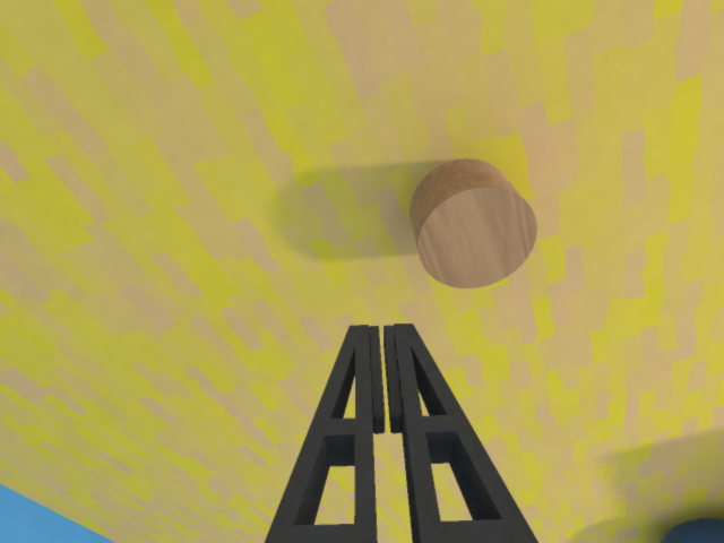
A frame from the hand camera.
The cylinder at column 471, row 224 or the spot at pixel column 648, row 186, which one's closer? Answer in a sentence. Of the spot at pixel column 648, row 186 and the cylinder at column 471, row 224, the lower depth value goes to the cylinder at column 471, row 224.
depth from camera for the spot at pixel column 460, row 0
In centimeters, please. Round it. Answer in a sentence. Relative to the camera, the spot at pixel column 460, row 0 sits at a depth of 11 cm.
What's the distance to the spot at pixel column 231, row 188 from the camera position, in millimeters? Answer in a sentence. The spot at pixel column 231, row 188 has a depth from the camera of 144 mm.
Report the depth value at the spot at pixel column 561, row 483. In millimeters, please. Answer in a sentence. Relative to the camera, the spot at pixel column 561, row 483 sits at a depth of 278 mm.
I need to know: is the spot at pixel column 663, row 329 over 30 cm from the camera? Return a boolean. false
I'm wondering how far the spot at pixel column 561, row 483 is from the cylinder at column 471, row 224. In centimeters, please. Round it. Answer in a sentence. The actual distance between the cylinder at column 471, row 224 and the spot at pixel column 561, row 483 is close to 25 cm.
